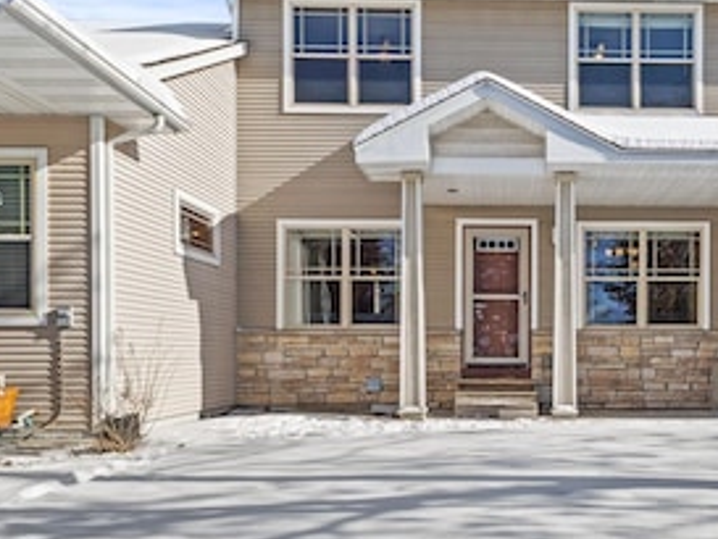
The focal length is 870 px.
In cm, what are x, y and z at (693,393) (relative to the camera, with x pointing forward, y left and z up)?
(1186, -482, -176)

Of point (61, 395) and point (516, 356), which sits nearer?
point (61, 395)

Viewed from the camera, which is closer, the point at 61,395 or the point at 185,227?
the point at 61,395

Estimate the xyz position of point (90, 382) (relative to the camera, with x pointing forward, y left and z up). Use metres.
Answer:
(9.24, 2.58, -1.16)

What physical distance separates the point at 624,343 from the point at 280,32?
6.63 m

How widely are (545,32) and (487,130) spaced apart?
10.6 feet

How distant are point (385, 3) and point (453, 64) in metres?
1.27

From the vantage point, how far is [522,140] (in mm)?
10324

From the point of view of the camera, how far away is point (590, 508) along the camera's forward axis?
4.52m

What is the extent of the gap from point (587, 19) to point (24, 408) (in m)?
8.98

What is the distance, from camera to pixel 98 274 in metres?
9.40

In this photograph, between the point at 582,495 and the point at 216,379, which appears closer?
the point at 582,495

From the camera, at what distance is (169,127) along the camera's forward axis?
32.4ft

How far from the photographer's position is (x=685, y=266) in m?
12.2

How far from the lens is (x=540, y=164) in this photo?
33.5ft

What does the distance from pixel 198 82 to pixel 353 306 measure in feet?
11.6

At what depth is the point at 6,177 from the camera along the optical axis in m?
9.77

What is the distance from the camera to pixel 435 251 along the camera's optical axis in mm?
12701

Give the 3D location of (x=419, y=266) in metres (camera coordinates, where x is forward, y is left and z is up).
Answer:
(10.39, -0.75, 0.02)

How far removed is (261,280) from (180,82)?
9.67 ft

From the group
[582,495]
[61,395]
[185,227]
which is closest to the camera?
[582,495]

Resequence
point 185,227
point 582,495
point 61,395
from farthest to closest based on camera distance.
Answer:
1. point 185,227
2. point 61,395
3. point 582,495

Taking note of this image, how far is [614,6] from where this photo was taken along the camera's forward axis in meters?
12.6
